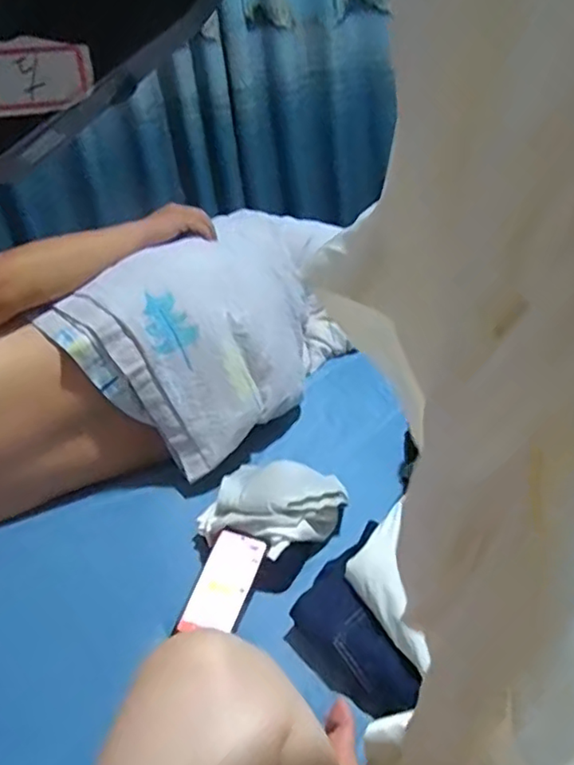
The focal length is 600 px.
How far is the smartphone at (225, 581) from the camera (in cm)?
79.4
